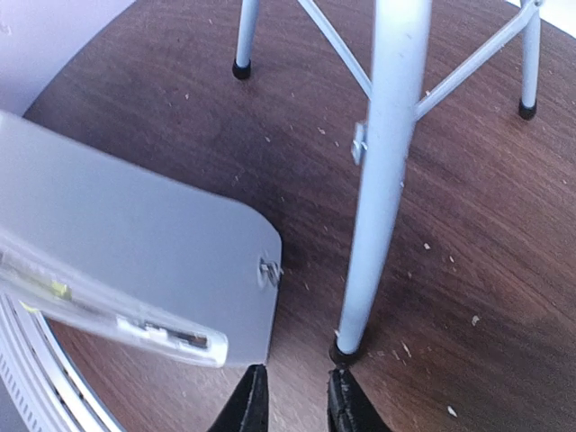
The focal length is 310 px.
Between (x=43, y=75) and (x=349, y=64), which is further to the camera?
(x=43, y=75)

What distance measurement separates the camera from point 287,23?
32.9 cm

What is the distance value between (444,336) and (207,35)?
16.65 inches

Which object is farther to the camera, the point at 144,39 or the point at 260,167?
the point at 144,39

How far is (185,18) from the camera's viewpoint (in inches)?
14.94

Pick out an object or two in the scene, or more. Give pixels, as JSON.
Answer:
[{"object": "metronome", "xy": [117, 261]}]

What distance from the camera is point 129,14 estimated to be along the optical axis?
0.437 metres

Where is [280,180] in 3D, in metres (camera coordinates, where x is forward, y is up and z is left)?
(0.249, 0.027, 0.010)

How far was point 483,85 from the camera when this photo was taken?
25.4 cm

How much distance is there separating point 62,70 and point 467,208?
2.159 ft

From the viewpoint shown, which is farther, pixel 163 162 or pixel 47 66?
pixel 47 66

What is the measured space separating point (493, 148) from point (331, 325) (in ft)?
0.675

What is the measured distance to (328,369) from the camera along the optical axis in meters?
0.192

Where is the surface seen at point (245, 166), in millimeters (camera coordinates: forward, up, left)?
(260, 41, 41)

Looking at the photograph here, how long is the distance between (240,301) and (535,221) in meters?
0.240

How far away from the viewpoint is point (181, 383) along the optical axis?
0.660ft

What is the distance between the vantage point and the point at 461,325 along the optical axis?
0.186 metres

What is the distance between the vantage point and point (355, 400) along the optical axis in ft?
0.220
